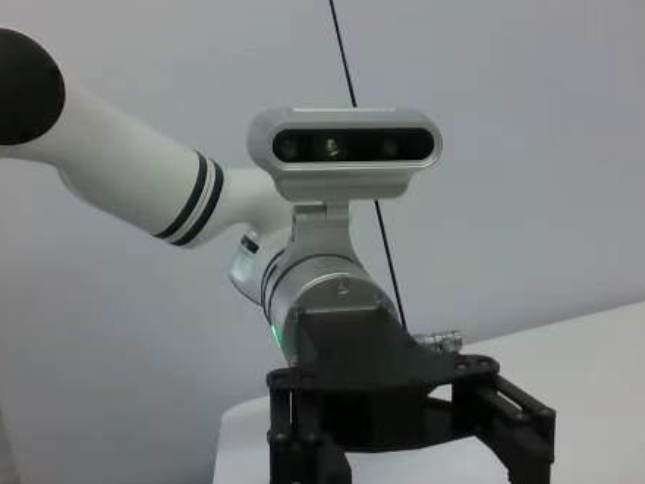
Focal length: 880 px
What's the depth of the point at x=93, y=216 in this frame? 84.8 cm
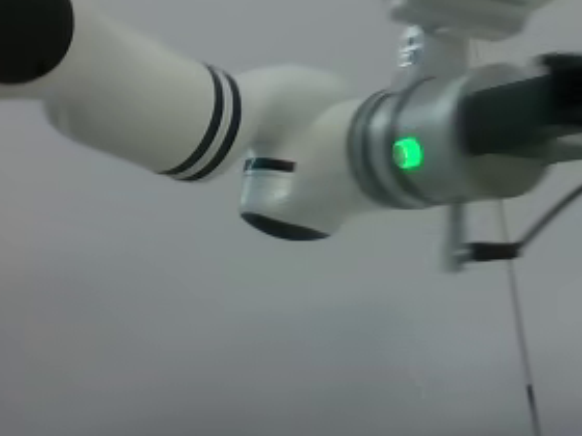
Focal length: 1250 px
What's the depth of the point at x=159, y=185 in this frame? 85.4 cm
